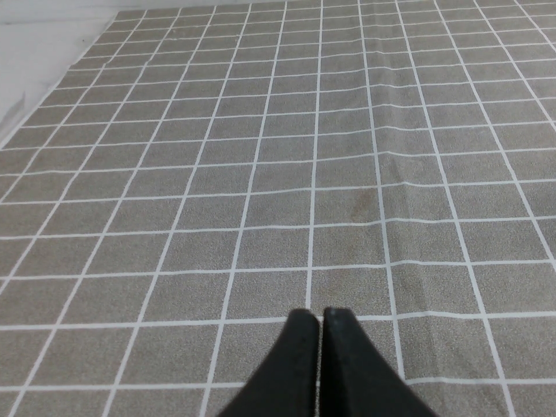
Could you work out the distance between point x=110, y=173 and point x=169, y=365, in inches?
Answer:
8.0 in
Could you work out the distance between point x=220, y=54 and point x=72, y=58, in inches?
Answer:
6.9 in
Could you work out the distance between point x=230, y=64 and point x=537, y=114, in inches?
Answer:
12.4 in
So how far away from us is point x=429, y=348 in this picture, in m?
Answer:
0.262 m
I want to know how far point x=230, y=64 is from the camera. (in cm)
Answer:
57.2 cm
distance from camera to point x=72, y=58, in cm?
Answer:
62.8 cm
